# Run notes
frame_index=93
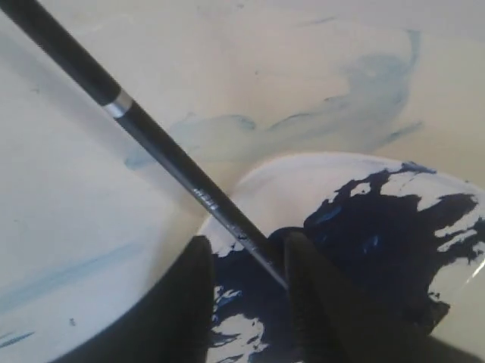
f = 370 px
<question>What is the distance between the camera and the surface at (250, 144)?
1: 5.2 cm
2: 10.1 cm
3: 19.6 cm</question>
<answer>3</answer>
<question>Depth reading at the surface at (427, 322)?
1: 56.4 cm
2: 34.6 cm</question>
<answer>2</answer>
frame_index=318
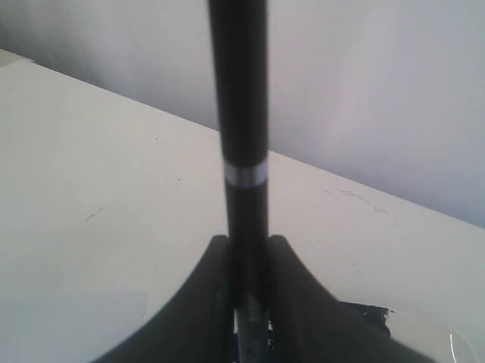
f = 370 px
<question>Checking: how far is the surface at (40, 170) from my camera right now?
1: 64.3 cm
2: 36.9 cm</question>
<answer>1</answer>
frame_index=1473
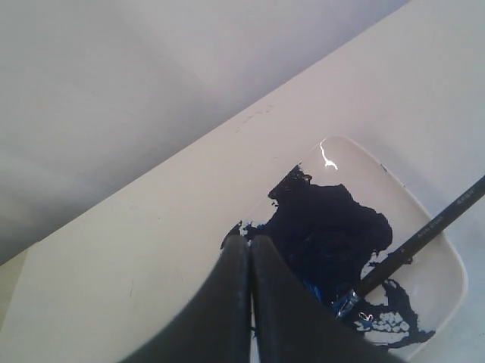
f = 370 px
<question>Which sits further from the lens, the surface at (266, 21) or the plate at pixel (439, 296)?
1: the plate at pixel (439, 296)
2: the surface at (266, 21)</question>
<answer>2</answer>
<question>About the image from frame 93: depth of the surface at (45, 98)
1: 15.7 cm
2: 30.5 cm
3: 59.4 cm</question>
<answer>1</answer>
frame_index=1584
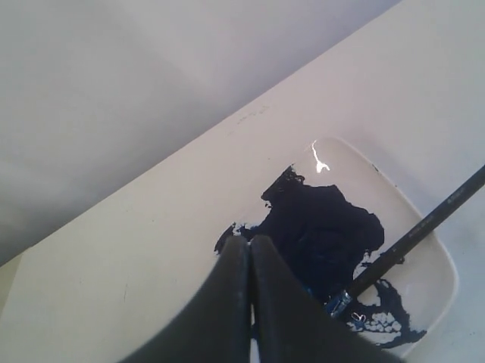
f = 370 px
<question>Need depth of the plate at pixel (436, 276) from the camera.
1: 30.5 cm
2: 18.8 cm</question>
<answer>1</answer>
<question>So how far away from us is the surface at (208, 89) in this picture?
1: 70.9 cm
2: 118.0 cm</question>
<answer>1</answer>
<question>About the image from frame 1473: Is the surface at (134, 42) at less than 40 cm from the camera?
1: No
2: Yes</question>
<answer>1</answer>
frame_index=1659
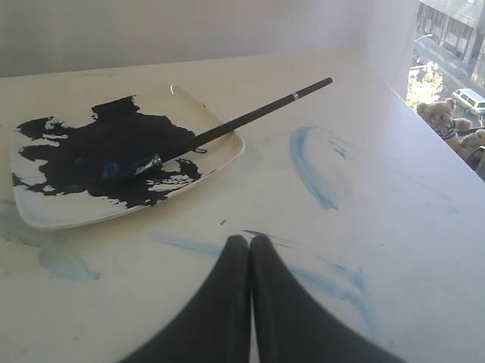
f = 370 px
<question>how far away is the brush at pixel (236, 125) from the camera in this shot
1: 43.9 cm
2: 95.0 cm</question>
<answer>1</answer>
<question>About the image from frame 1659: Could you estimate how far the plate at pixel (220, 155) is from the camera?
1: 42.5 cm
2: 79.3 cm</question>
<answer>1</answer>
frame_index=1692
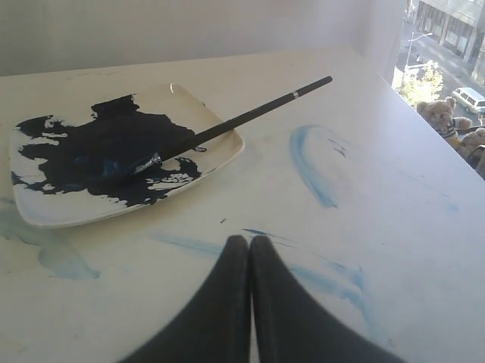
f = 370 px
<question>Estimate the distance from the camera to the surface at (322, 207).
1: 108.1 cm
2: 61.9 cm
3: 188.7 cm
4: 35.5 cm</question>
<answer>4</answer>
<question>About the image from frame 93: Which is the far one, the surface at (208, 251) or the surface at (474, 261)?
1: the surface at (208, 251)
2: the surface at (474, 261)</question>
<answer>2</answer>
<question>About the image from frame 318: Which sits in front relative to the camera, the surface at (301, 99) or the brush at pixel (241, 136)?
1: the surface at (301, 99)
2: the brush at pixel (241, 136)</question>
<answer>2</answer>
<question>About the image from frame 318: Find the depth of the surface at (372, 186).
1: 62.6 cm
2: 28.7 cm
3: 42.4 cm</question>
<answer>1</answer>
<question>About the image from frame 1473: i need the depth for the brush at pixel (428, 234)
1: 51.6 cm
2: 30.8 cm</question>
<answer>2</answer>
